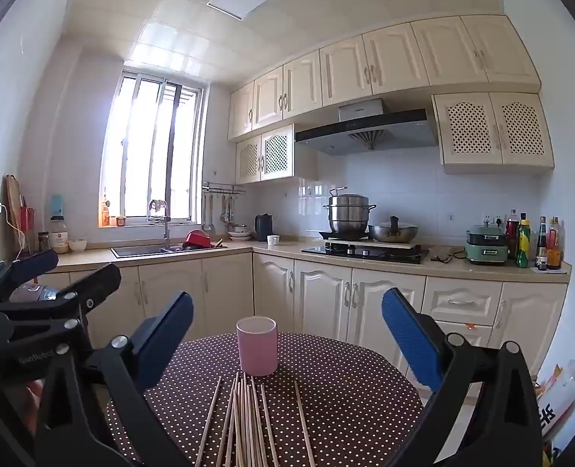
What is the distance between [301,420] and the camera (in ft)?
0.988

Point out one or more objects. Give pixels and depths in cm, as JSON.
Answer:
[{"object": "holder", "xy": [257, 346], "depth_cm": 42.4}, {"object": "chopsticks", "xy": [244, 428], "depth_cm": 27.7}]

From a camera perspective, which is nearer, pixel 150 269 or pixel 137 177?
pixel 150 269

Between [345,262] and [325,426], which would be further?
[345,262]

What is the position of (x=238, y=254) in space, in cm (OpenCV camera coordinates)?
(-36.8, 15.4, 173.7)

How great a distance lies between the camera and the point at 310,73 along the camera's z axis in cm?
150.0

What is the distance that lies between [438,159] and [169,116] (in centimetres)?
229.6

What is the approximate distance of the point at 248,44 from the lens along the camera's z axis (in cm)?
138.9

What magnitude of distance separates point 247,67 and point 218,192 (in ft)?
4.117

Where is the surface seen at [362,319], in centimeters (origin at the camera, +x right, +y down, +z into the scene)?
(42.4, 48.4, 122.6)

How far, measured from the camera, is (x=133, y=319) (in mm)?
1125

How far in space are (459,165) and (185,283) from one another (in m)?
1.878

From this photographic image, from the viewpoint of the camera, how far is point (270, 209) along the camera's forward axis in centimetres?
245.4

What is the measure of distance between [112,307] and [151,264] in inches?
14.33

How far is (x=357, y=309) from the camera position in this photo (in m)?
1.247

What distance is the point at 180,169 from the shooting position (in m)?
2.025

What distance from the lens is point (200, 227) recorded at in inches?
83.24

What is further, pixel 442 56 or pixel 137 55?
pixel 137 55
